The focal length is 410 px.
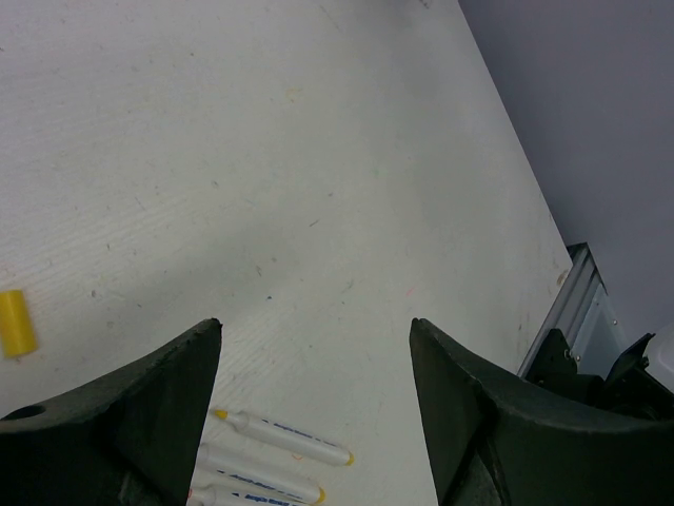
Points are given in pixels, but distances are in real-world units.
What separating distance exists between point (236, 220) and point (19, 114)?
0.421 ft

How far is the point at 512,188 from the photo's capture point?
0.545 m

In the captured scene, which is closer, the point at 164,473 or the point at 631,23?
the point at 164,473

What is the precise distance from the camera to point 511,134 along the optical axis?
572 millimetres

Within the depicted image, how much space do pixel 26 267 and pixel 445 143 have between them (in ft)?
1.311

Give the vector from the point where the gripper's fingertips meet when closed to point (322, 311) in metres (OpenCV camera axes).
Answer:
(-0.008, 0.018, 0.165)

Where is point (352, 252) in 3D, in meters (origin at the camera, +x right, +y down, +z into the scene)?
(0.007, -0.003, 0.343)

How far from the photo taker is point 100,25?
24.6cm

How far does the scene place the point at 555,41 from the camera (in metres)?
0.538

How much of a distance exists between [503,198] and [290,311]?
1.160ft

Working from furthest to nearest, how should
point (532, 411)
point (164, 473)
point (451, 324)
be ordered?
point (451, 324) → point (164, 473) → point (532, 411)

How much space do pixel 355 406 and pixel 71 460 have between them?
271 mm

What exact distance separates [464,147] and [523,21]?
22.0 centimetres

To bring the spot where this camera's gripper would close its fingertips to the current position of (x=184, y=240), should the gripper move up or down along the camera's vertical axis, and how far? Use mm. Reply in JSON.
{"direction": "up", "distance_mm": 34}

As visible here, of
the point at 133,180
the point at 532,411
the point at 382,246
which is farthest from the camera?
the point at 382,246

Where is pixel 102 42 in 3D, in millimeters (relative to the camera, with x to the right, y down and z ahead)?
(-146, -129, 245)

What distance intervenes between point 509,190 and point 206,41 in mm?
406

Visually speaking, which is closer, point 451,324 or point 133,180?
point 133,180

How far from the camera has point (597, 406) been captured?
394 millimetres

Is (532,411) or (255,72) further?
(255,72)

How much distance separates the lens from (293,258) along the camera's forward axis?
30.5 centimetres

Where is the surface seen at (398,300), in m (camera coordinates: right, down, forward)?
(0.049, 0.040, 0.368)

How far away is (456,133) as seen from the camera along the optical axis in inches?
18.95

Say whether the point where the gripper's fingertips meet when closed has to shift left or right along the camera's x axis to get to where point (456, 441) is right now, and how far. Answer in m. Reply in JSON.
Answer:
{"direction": "right", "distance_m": 0.035}

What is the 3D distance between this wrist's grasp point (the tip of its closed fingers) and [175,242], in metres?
0.145

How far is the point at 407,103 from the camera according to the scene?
0.430 m

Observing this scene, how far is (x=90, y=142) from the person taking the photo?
0.759 ft
